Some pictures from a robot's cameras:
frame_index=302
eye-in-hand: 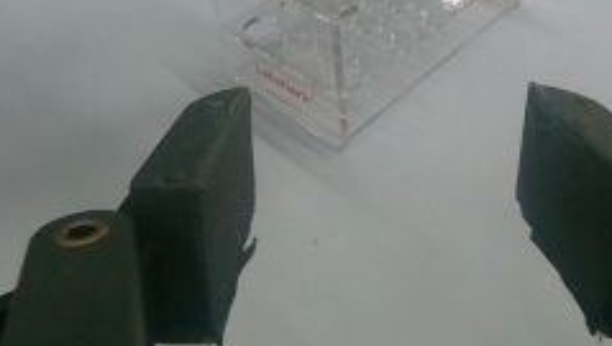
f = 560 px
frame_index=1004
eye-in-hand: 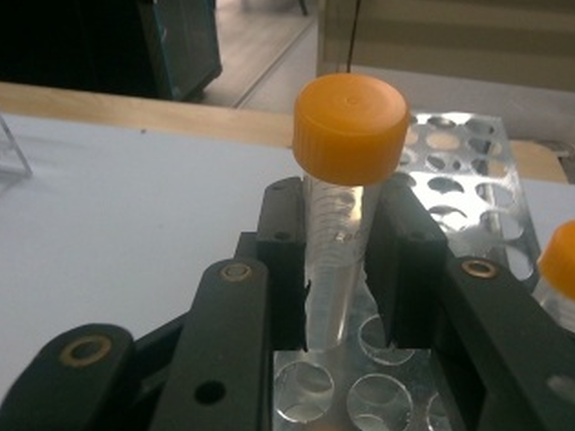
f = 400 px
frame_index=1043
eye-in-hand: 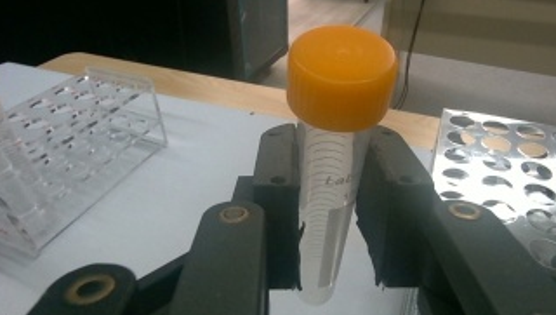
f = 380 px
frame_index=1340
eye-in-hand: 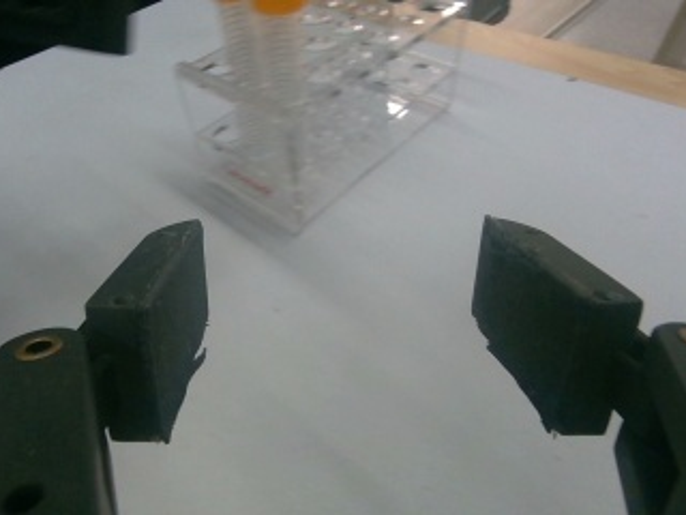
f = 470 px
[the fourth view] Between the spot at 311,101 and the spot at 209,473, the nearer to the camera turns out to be the spot at 209,473.
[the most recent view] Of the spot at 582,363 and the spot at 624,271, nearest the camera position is the spot at 582,363.
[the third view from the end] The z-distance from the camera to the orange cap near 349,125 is 60 millimetres.
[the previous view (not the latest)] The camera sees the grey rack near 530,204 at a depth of 207 millimetres.
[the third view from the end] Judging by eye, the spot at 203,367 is 53 millimetres from the camera.
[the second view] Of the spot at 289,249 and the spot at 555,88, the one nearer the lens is the spot at 289,249.
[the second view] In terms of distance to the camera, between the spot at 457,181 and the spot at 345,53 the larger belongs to the spot at 345,53.
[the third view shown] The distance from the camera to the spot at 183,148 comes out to 385 millimetres.
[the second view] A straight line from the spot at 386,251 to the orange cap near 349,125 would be 33 millimetres long.
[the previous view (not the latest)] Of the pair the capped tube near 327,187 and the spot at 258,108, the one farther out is the spot at 258,108.
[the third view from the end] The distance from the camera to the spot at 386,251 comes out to 83 millimetres.
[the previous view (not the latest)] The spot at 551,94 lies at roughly 1825 millimetres from the camera.
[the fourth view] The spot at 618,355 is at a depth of 77 millimetres.
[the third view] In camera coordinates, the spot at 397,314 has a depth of 236 millimetres.
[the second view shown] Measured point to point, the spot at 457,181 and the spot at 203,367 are 182 millimetres apart.
